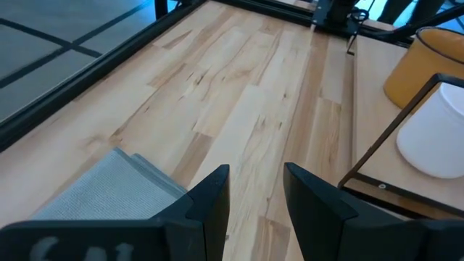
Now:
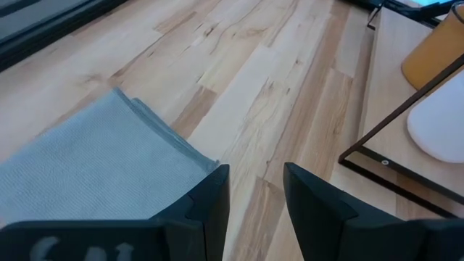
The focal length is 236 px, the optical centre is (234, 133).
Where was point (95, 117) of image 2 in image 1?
[98, 178]
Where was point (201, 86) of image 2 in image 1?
[197, 133]
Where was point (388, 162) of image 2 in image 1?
[385, 186]
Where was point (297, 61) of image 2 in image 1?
[285, 95]
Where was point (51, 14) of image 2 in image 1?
[54, 86]
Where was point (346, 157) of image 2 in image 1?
[344, 184]
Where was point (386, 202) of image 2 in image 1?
hidden
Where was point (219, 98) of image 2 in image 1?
[214, 142]
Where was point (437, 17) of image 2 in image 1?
[412, 36]
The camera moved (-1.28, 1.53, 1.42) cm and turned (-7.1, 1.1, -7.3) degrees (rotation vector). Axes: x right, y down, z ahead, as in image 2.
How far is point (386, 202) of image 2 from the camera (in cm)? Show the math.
Same point in image 1: hidden, so can't triangulate
Depth by eye ≈ 29.2 cm
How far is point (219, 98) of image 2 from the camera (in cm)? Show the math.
Same point in image 1: (214, 142)
Lens distortion: small
Corrected for the turn = (214, 142) rotated by (7.1, -1.1, 7.3) degrees = (210, 110)
Parallax in y = 110 - 98 = 12 px
Pixels from centre = 110 - 133 = -23 px
Depth = (focal length * move down - pixels from centre * move ahead) / parallax = (236 * 1.53 - (-23) * 1.42) / 12 = (361.08 - (-32.66)) / 12 = 393.74 / 12 = 32.8 cm
